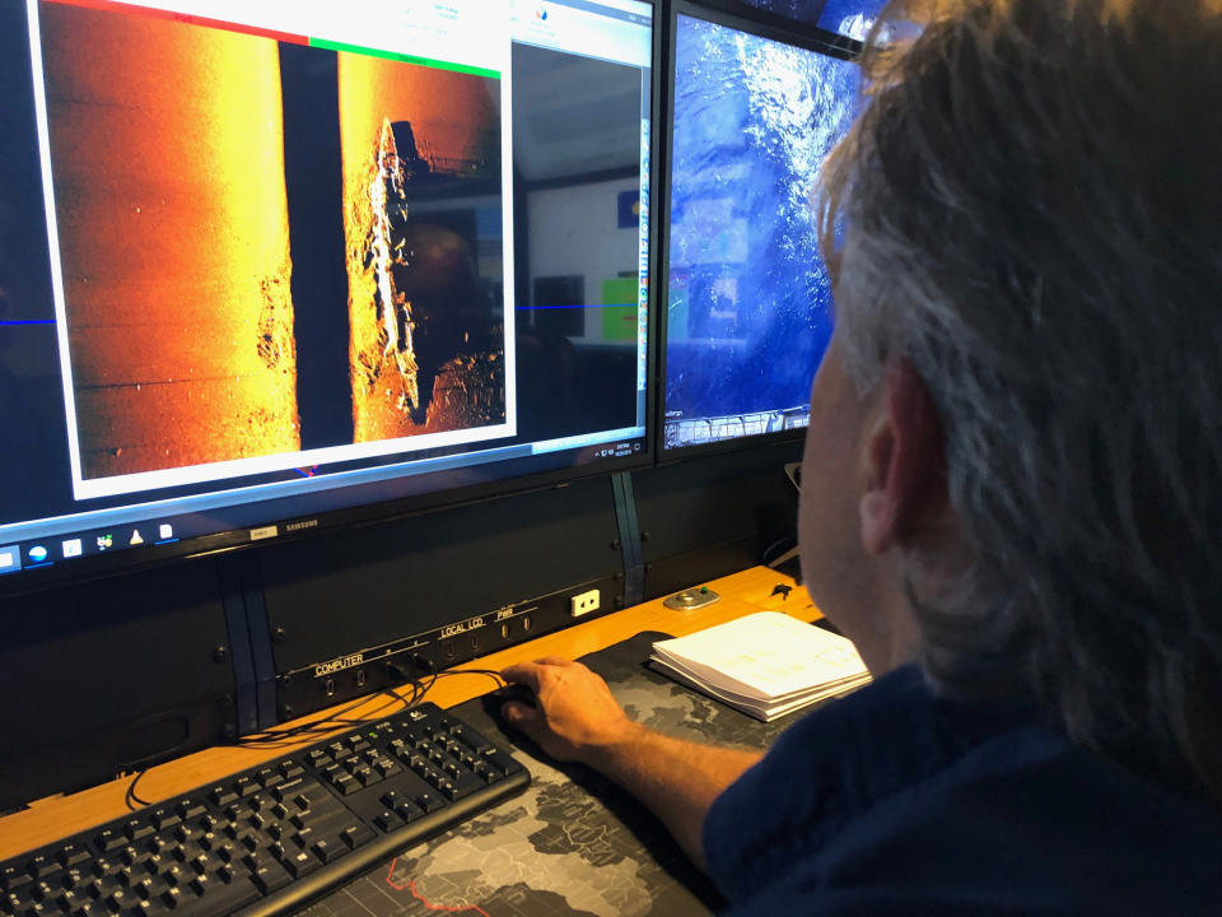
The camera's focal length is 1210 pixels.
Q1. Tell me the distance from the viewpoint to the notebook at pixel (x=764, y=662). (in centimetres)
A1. Roughly 110.8 centimetres

